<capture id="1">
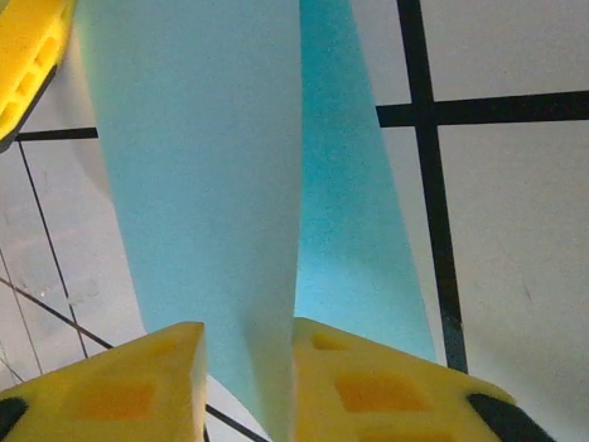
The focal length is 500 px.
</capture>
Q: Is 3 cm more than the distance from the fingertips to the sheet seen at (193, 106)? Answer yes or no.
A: No
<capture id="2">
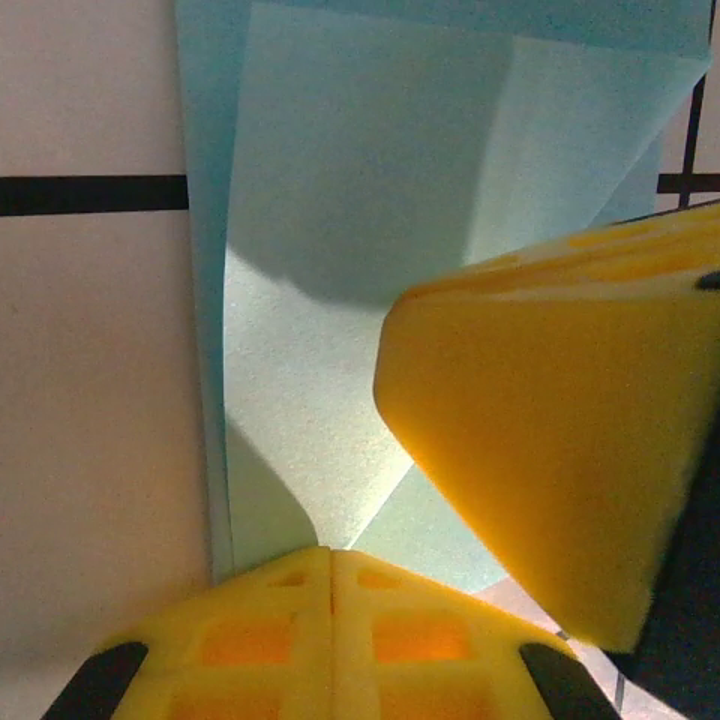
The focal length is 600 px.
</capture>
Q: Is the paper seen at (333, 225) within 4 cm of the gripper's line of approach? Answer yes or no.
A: No
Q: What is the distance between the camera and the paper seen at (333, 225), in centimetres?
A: 8.2
